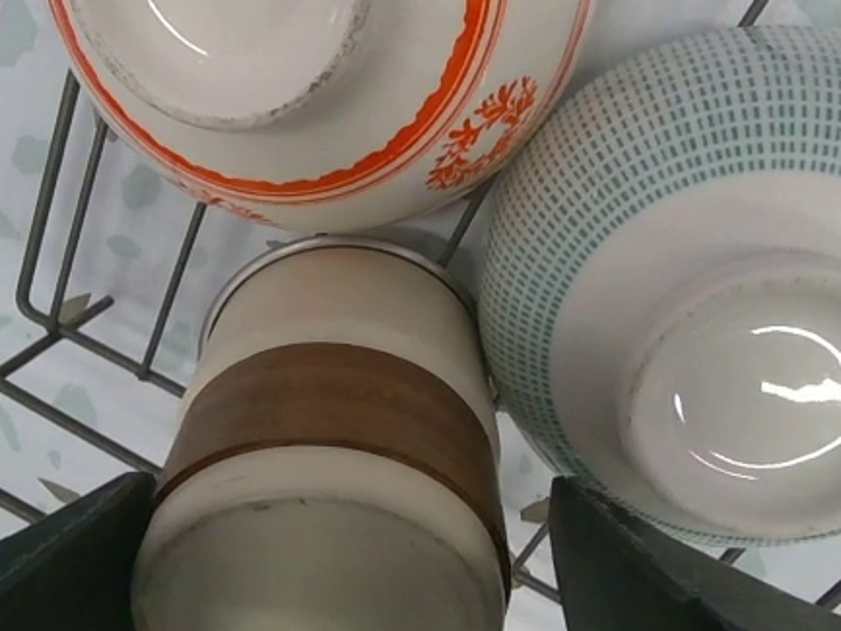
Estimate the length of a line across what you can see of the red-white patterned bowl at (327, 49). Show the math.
True size ≈ 9.4 cm
Edges: (72, 62), (573, 62)
Apparent size = 573 − 72 = 501 px
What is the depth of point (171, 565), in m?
0.110
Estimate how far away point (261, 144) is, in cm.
13.0
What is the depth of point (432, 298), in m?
0.164
